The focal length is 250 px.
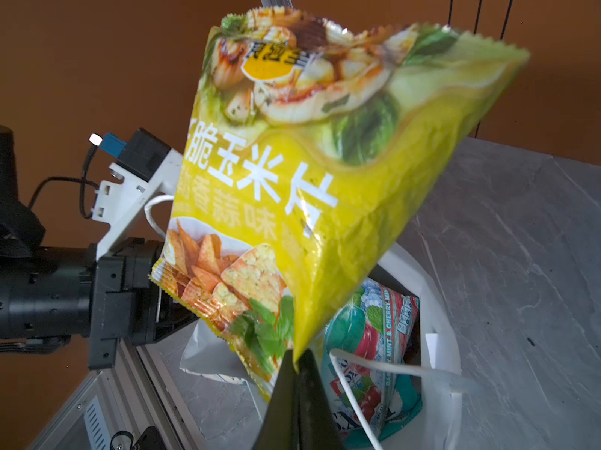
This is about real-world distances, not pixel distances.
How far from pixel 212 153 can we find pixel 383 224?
73 millimetres

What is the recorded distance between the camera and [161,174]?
18.7cm

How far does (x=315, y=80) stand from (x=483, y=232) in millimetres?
447

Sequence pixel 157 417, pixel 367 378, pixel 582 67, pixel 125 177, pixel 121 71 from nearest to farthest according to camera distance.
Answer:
pixel 125 177, pixel 367 378, pixel 582 67, pixel 121 71, pixel 157 417

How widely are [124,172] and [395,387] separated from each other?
0.297 metres

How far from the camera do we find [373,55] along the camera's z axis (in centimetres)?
8.3

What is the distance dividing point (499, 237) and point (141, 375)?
70.8cm

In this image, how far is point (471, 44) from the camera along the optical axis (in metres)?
0.073

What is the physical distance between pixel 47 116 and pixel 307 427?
1.701 feet

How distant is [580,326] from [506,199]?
0.629ft

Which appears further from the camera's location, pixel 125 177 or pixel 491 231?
pixel 491 231

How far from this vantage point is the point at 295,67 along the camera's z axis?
0.297ft

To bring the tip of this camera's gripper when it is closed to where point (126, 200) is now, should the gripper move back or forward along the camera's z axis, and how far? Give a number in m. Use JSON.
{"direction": "forward", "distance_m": 0.090}

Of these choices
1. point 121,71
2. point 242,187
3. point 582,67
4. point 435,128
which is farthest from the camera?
point 121,71

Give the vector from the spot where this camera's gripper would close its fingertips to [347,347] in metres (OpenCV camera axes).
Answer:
(0.047, 0.063, 0.151)

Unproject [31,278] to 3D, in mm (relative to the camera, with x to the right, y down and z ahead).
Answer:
(-169, 31, 157)

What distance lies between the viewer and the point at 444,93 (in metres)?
0.070

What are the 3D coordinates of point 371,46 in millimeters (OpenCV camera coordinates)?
(24, -58, 86)

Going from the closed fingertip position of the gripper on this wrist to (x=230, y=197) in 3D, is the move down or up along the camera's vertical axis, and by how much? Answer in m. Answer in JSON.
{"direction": "up", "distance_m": 0.058}

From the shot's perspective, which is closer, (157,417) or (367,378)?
(367,378)

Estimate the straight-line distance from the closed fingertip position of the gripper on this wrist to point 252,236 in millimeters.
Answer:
47

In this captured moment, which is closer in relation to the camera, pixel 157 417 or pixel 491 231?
pixel 491 231

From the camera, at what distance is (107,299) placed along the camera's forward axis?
153 millimetres

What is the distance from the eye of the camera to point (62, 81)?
358 mm

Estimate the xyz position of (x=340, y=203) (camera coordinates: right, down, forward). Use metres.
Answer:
(0.011, -0.006, 0.074)

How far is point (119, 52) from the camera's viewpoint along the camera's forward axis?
0.389 meters

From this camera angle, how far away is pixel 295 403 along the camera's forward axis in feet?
0.227
